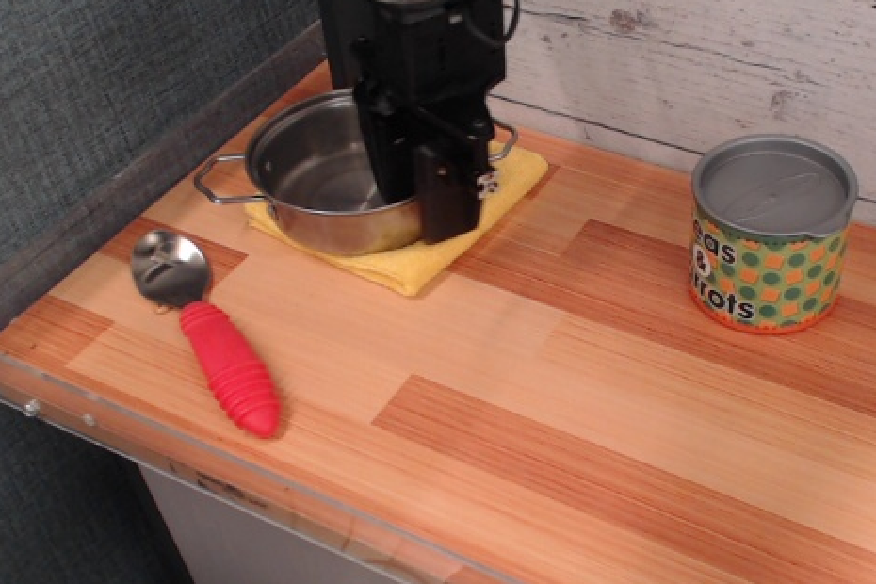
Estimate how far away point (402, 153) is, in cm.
51.0
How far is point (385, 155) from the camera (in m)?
0.504
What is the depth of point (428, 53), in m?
0.450
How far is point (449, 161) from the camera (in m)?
0.460
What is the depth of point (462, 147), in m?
0.461
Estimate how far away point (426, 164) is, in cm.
46.0
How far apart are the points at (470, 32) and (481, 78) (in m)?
0.021
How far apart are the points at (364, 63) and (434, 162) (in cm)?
6.4
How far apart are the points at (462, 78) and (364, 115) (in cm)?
5.2
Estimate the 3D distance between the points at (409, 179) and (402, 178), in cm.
0.4
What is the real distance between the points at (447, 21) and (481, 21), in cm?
1.6
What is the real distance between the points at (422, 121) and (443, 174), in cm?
3.3
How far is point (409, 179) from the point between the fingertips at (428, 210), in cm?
2.0
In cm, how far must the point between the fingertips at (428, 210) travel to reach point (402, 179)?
2.0
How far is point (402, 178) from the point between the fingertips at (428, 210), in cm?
2.1
